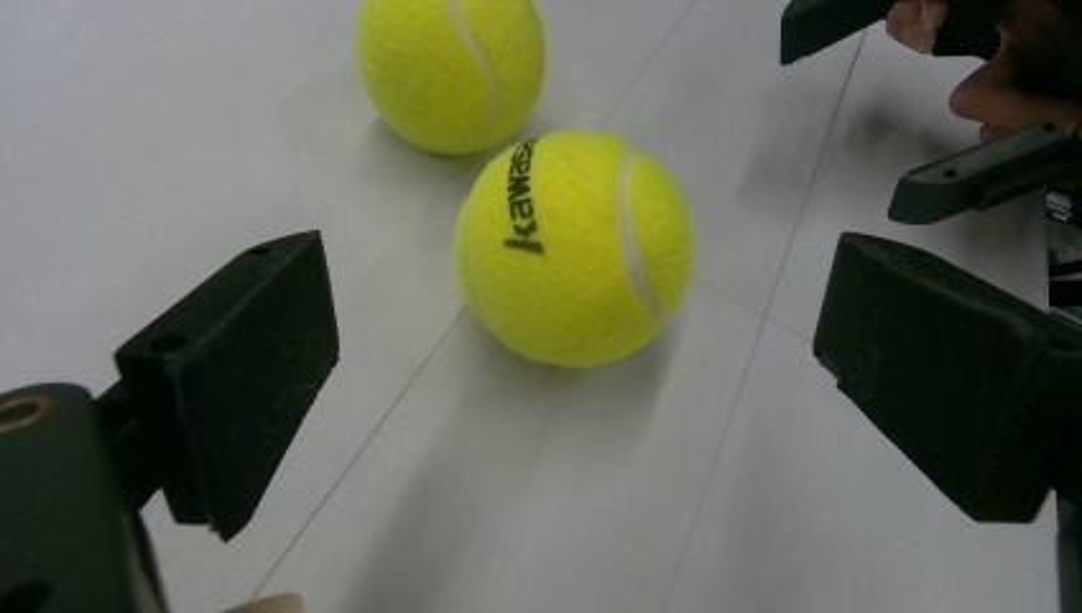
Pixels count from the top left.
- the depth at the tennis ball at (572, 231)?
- 12.7 centimetres
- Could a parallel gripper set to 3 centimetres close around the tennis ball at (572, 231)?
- No
